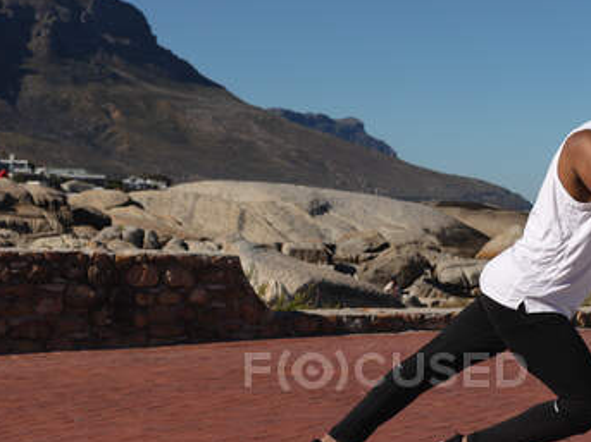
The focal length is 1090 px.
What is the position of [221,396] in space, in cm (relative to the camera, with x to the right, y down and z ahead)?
(-50, 118, 733)

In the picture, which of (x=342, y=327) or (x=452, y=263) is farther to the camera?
(x=452, y=263)

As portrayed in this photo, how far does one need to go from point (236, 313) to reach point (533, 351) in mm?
7347

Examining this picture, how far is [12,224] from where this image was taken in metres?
22.0

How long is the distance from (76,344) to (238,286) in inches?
67.6

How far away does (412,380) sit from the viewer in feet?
13.8

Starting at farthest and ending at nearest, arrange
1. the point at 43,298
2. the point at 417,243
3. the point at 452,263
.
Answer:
the point at 417,243 → the point at 452,263 → the point at 43,298

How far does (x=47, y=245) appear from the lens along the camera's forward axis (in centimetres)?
1824

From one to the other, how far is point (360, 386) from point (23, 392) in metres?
2.41

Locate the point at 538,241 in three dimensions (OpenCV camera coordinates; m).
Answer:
(0.84, 0.07, 3.71)

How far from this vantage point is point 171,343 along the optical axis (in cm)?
1064

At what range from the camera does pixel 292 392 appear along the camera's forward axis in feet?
24.9

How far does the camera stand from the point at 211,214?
87.8 feet

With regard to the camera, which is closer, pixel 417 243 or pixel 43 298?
pixel 43 298

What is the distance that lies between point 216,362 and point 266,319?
6.34 feet

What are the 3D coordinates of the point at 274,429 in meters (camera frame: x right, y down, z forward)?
(-0.12, 1.16, 6.04)

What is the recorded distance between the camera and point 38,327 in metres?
10.0

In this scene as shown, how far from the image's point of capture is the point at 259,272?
13663mm

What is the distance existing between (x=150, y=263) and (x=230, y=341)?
112cm

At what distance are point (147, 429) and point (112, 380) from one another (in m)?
2.12

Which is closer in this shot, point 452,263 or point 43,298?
point 43,298

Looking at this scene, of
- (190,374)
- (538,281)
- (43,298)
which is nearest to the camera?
(538,281)

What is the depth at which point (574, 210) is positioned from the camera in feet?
11.8
